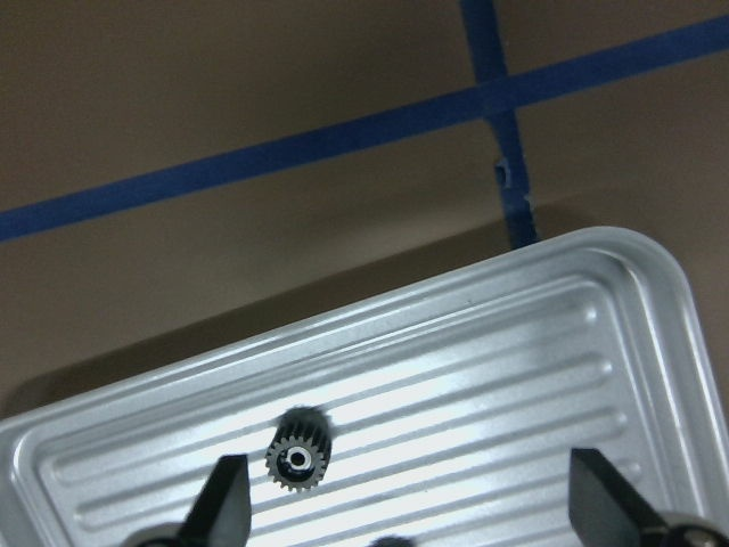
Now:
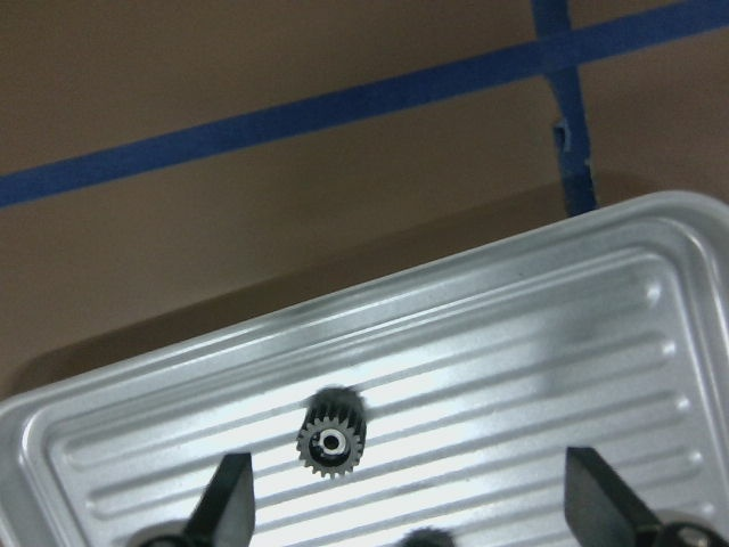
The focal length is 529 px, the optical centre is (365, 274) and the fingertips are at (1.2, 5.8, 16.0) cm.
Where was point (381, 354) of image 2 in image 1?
[342, 377]
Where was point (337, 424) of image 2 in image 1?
[302, 443]
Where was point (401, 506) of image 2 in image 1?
[366, 516]
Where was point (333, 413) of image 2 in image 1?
[298, 432]
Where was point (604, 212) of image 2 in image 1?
[545, 244]
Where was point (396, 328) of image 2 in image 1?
[357, 352]
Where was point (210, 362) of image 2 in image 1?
[186, 385]
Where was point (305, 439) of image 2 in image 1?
[273, 456]
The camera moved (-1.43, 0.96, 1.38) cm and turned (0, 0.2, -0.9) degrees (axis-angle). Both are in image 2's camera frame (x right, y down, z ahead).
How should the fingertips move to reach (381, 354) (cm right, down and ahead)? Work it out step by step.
Match in image 1: (342, 377)
Lens distortion: small
With the camera's turn undone = (342, 377) rotated by (0, -0.2, 0.9) degrees = (339, 377)
Shift in x = 339 - 381 = -42 px
Pixels from centre = 339 - 365 = -26 px
Depth = (focal length * move right - pixels from centre * move ahead) / shift = (529 * (-1.43) - (-26) * 1.38) / (-42) = (-756.47 - (-35.88)) / (-42) = -720.59 / (-42) = 17.2 cm
Right of the camera = (x - centre x) * depth / focal length = (381 - 365) * 17.2 / 529 = 0.5 cm
Down from the camera = (y - centre y) * depth / focal length = (354 - 274) * 17.2 / 529 = 2.6 cm
Offset = (right, down, depth) - fingertips = (0.5, 2.6, 17.2) - (1.2, 5.8, 16.0) = (-0.7, -3.2, 1.2) cm
Would the fingertips close on that exact spot? no
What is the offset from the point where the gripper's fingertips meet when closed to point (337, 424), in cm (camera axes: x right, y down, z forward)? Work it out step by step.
Match in image 1: (302, 443)
Lens distortion: small
With the camera's turn undone = (302, 443) rotated by (0, -0.2, 0.9) degrees = (297, 442)
Shift in x = 297 - 337 = -40 px
Pixels from centre = 297 - 365 = -68 px
Depth = (focal length * move right - pixels from centre * move ahead) / shift = (529 * (-1.43) - (-68) * 1.38) / (-40) = (-756.47 - (-93.84)) / (-40) = -662.63 / (-40) = 16.6 cm
Right of the camera = (x - centre x) * depth / focal length = (337 - 365) * 16.6 / 529 = -0.9 cm
Down from the camera = (y - centre y) * depth / focal length = (424 - 274) * 16.6 / 529 = 4.7 cm
Offset = (right, down, depth) - fingertips = (-0.9, 4.7, 16.6) - (1.2, 5.8, 16.0) = (-2.1, -1.1, 0.6) cm
Would the fingertips close on that exact spot? maybe
